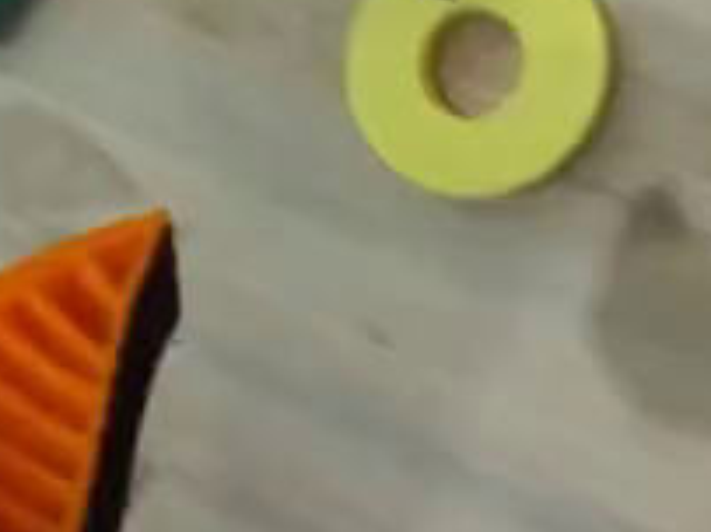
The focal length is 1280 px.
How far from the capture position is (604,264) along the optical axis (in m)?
0.424

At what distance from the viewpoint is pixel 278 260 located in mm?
471

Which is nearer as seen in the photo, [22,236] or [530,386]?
[530,386]

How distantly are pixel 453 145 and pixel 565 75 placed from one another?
4.4 centimetres

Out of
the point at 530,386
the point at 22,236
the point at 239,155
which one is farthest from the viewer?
the point at 22,236

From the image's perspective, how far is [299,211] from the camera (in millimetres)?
466

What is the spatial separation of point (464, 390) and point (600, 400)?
1.89 inches

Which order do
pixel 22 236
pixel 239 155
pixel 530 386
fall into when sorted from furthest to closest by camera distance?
pixel 22 236 → pixel 239 155 → pixel 530 386

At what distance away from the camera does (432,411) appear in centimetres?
45.2

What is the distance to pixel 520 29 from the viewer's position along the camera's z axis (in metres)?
0.412

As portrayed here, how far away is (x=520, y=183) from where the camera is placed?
0.416 metres

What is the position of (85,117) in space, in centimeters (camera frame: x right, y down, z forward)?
(-10.4, -5.8, 49.9)

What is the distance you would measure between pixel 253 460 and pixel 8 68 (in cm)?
18.2

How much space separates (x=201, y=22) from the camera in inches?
18.76

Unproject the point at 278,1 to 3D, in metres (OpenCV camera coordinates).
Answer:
(-0.028, -0.097, 0.463)

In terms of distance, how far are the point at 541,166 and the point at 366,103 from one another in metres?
0.066

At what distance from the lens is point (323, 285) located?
465 mm

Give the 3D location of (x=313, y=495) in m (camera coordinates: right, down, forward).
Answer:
(-0.015, 0.082, 0.472)

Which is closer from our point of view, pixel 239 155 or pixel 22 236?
pixel 239 155

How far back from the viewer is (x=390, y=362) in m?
0.456

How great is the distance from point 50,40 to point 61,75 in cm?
1.5

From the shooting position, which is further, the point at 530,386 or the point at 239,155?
the point at 239,155

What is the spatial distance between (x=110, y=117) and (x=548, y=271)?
18.1 centimetres
